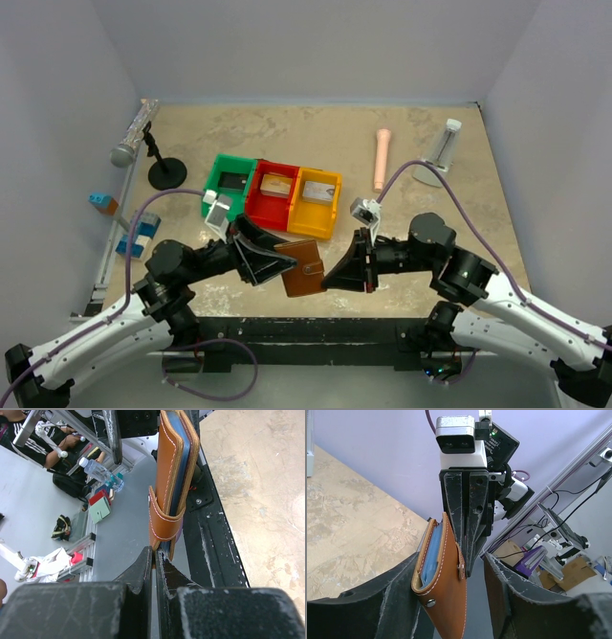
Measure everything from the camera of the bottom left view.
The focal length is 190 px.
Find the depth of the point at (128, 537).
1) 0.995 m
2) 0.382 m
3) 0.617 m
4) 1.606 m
3
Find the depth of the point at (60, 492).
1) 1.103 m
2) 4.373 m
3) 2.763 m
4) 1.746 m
3
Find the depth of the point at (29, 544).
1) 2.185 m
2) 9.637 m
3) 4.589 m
1
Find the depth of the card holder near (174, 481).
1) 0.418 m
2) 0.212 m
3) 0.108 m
3
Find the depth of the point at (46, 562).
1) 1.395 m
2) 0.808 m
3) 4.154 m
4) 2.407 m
2
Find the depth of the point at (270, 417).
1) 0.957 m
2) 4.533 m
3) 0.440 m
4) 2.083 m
3
